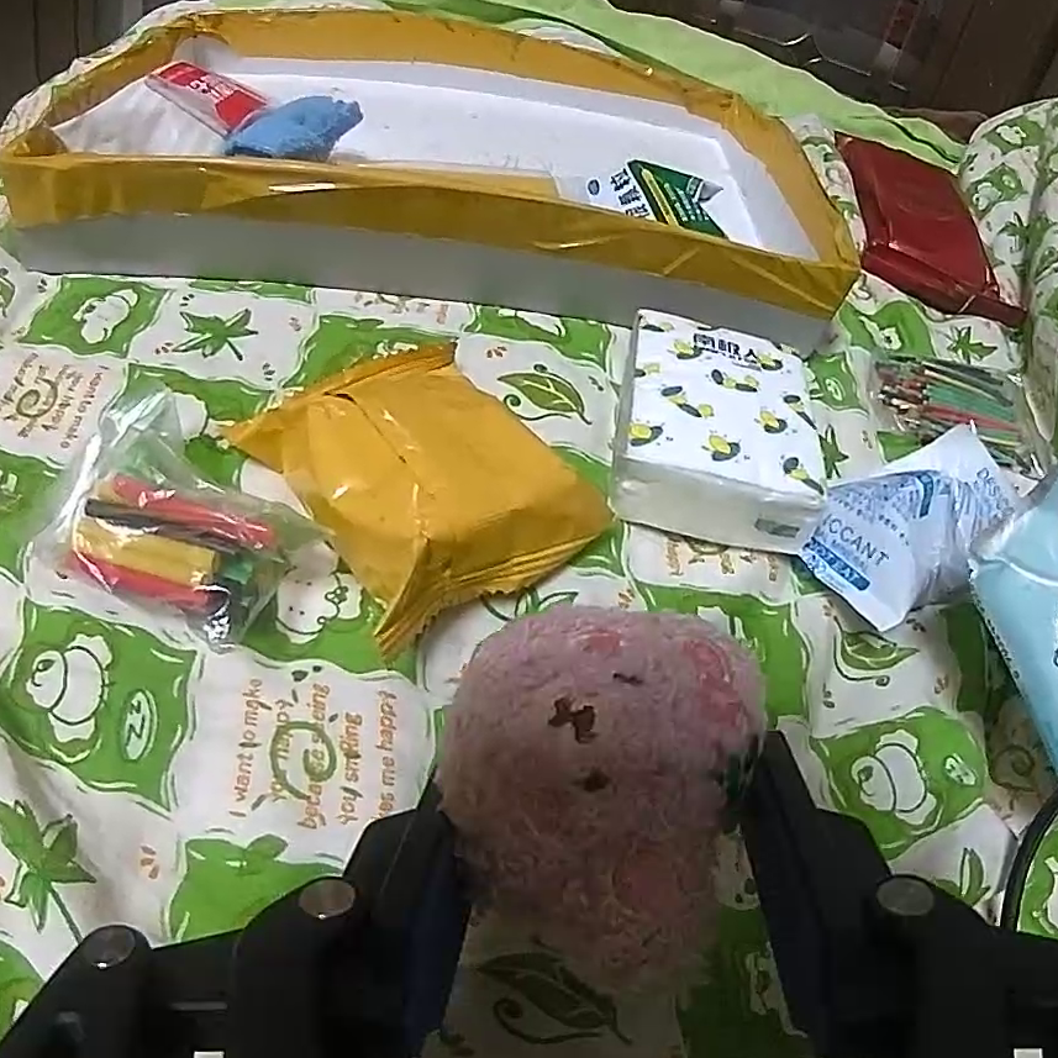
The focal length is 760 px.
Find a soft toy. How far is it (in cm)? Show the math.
Location: (609, 761)
Edge pixels: (439, 752), (726, 824)
Apparent span = √((726 − 439)² + (824 − 752)²) = 296 px
Real span ≈ 4.0 cm
Depth = focal length × real span / apparent span = 760 × 4.0 / 296 = 10.3 cm
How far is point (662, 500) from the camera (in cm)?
18.4
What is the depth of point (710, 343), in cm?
21.6
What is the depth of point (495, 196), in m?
0.20
